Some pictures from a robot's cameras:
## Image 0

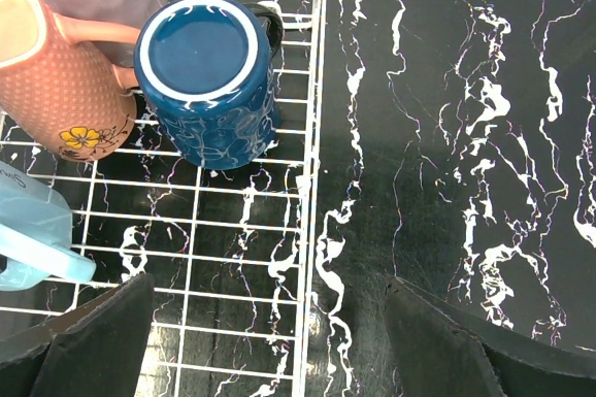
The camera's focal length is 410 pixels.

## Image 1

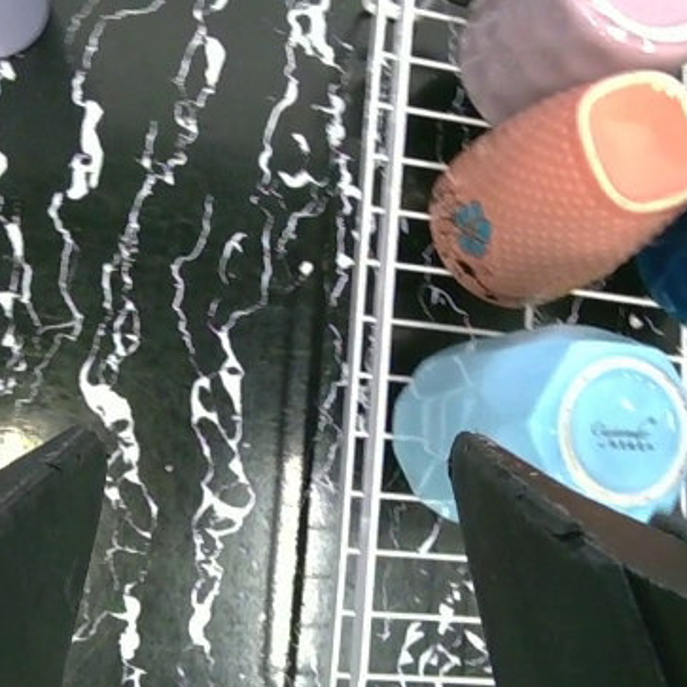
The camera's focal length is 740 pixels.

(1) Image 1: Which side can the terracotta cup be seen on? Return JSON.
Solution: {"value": "right"}
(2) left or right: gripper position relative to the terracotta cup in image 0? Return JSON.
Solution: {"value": "right"}
